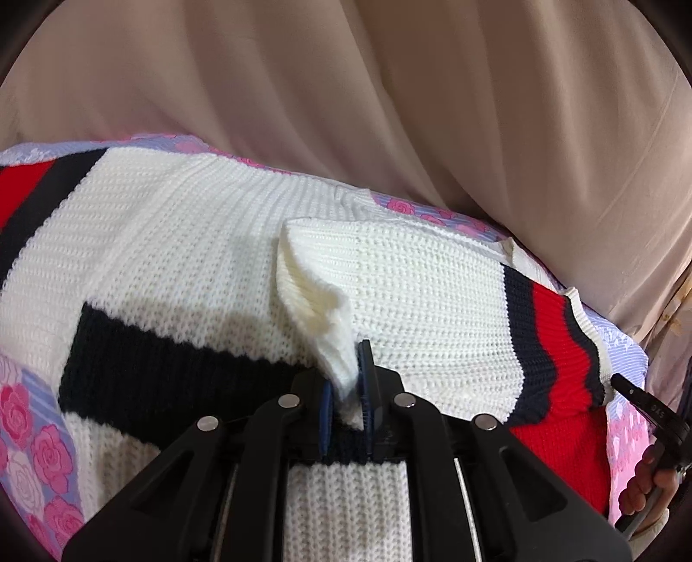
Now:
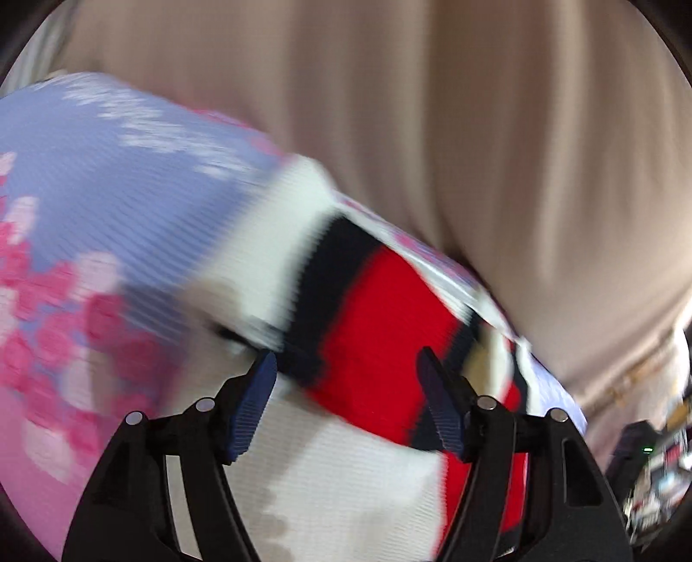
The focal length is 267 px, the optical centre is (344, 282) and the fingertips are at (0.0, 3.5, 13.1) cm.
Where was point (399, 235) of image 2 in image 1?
[392, 203]
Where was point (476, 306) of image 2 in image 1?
[511, 262]
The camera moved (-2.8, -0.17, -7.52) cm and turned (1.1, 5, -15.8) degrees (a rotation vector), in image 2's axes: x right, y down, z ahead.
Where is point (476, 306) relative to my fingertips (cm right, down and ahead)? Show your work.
Match in image 1: (511, 262)
Lens distortion: too large to triangulate
Estimated depth: about 33.1 cm
Right of the camera: about 18.1 cm
Down from the camera: about 3.2 cm
From the fingertips = (right, down, depth) - fingertips = (18.1, 3.2, 33.1) - (0.0, 3.5, 13.1) = (18.1, -0.3, 20.0) cm
Between the fingers? no
